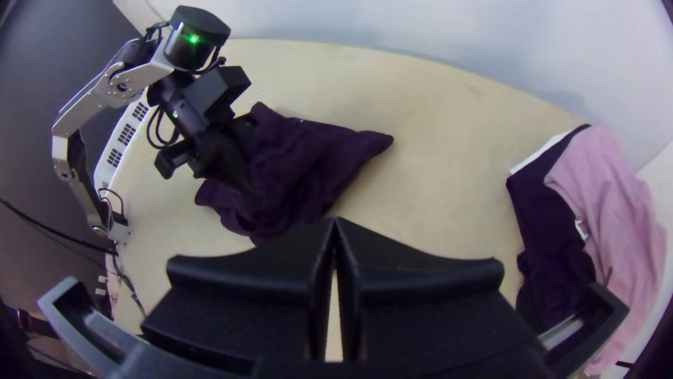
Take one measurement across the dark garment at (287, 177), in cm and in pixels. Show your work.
Physical size ≈ 20.2 cm
Endpoints: (249, 236), (323, 123)
Size in pixels = √((323 - 249)² + (236 - 123)²) = 135 px
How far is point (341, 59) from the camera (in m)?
0.465
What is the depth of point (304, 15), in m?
0.505
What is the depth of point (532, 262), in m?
0.195
